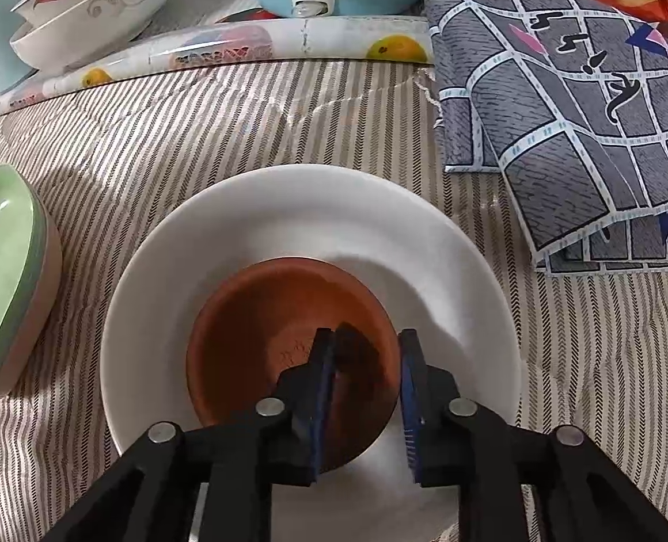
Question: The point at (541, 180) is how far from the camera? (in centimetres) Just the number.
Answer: 11.5

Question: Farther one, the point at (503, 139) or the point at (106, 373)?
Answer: point at (503, 139)

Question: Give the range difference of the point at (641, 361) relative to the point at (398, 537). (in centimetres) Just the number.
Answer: 5.5

